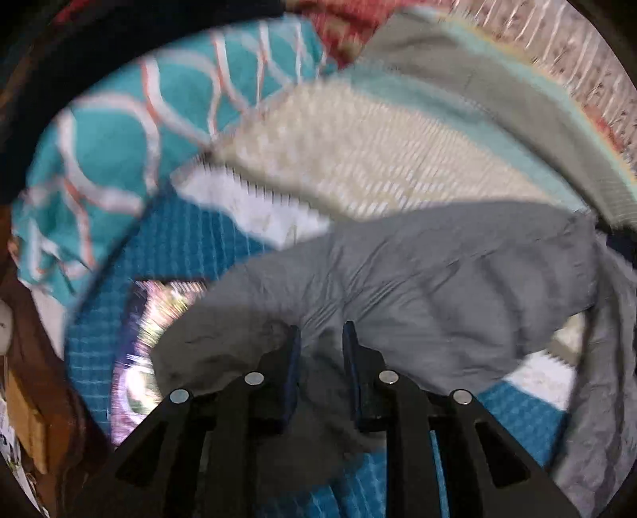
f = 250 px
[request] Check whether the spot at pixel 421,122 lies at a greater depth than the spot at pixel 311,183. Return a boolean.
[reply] true
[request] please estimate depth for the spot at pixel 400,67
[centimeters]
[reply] Relative to the camera, the spot at pixel 400,67 sits at a depth of 33.0cm.
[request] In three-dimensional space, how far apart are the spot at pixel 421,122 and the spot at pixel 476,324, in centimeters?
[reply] Measured point to point, the spot at pixel 421,122 and the spot at pixel 476,324 are 31.7cm apart.
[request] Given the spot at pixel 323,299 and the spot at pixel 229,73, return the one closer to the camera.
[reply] Between the spot at pixel 323,299 and the spot at pixel 229,73, the one that comes first in depth is the spot at pixel 323,299.
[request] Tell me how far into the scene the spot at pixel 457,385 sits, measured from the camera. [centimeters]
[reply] Looking through the camera, the spot at pixel 457,385 is about 13.1cm away.
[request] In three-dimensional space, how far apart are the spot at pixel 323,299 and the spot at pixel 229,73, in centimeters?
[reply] From the spot at pixel 323,299 to the spot at pixel 229,73 it is 27.9cm.
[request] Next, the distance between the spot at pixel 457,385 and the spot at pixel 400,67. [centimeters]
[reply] The actual distance between the spot at pixel 457,385 and the spot at pixel 400,67 is close to 50.9cm.
